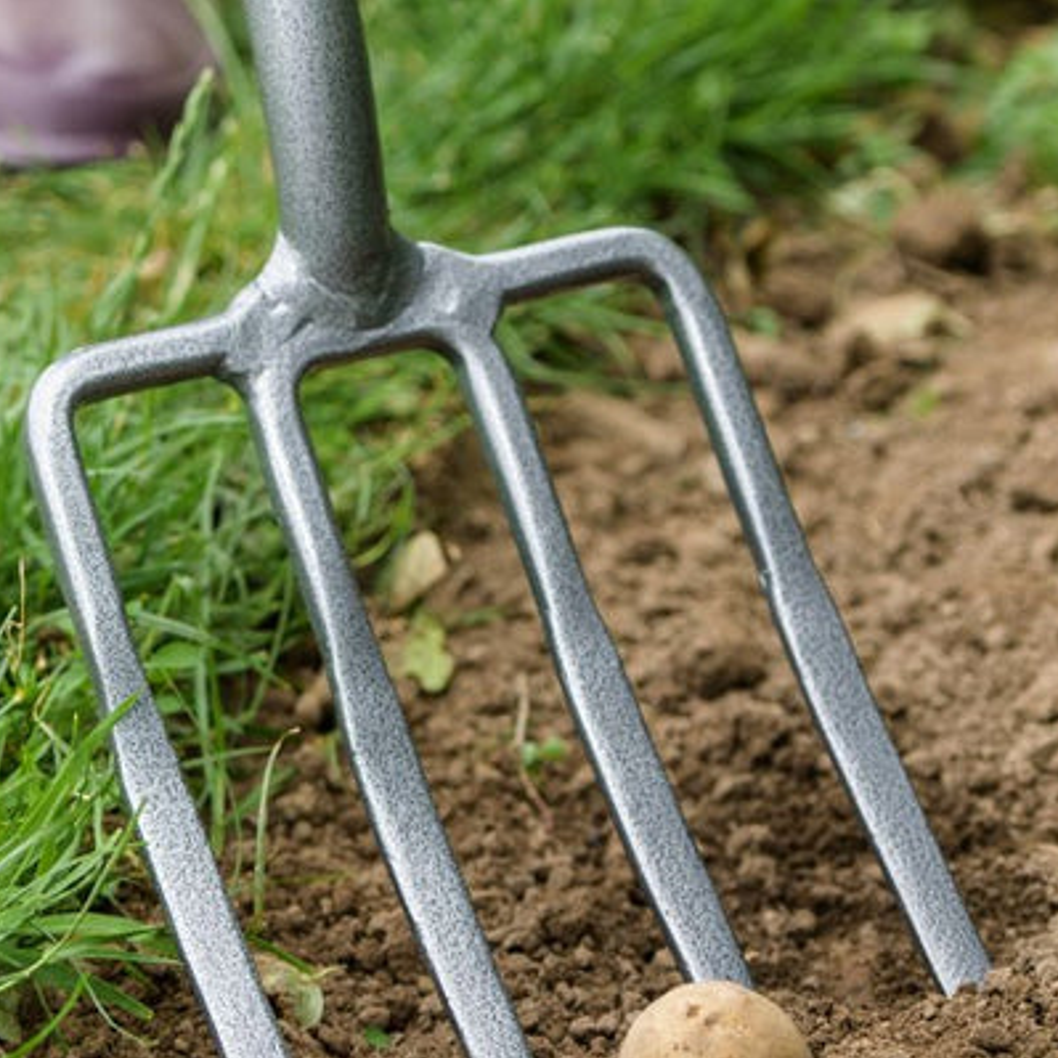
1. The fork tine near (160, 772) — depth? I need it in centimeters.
110.8
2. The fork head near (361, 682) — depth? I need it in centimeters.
112.7
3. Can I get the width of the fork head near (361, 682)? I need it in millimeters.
207
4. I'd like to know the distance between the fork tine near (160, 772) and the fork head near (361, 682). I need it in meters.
0.064
